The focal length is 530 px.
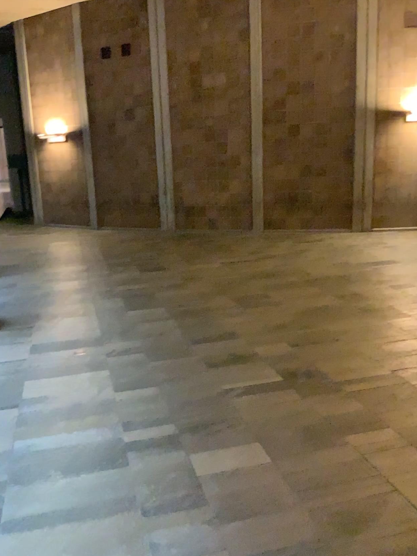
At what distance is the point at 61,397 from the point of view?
3.47m

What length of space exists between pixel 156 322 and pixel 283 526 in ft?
9.14

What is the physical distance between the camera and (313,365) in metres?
3.85

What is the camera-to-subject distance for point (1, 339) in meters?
4.54

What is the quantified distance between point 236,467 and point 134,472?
19.9 inches

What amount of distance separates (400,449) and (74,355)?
2502mm

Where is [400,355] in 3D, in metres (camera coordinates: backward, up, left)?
(-3.94, -0.57, -1.42)

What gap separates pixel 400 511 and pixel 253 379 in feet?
4.84

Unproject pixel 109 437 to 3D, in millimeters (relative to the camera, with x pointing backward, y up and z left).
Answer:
(-2966, -889, 554)

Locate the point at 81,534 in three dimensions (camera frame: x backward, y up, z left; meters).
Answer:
(-2.22, -1.07, 0.53)

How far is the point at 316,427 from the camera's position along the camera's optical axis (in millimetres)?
2993

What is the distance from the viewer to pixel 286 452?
2.76 m

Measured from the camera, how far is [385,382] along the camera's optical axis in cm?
352

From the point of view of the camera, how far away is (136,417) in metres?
3.18

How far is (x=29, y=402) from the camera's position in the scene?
3423mm

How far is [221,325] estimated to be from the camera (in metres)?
4.73
